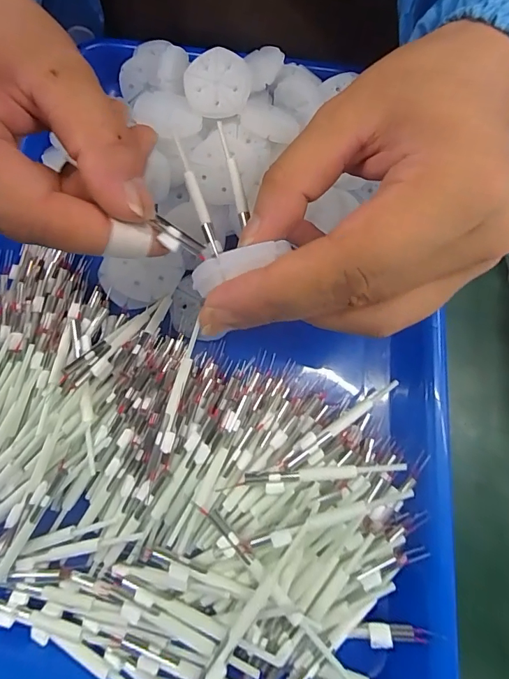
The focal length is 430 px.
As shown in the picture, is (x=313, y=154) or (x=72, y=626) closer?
(x=313, y=154)

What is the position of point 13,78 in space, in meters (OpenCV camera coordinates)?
(-0.080, -0.087, 0.122)

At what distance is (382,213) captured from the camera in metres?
0.12

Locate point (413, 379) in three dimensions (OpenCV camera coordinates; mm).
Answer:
(78, 12, 227)

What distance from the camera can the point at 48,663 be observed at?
21.4 cm

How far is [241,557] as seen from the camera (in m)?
0.20

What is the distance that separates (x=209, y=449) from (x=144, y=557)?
55 mm

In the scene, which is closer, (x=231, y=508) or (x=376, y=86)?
(x=376, y=86)

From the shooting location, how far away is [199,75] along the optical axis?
0.21 meters

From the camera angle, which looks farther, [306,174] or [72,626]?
[72,626]

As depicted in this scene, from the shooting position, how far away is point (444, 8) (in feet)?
0.54

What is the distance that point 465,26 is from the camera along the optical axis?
151 millimetres

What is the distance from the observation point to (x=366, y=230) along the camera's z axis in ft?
0.39

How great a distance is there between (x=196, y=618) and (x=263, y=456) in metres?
0.06

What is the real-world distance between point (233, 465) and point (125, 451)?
0.05 metres

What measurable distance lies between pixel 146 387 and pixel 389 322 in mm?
116

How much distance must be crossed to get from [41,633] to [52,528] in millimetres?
35

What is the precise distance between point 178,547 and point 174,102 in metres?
0.22

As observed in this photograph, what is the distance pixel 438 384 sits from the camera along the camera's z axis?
0.22 m

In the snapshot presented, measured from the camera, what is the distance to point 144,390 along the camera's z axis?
0.701 feet

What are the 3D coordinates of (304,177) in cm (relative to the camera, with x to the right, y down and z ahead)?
(1.7, -5.9, 14.0)
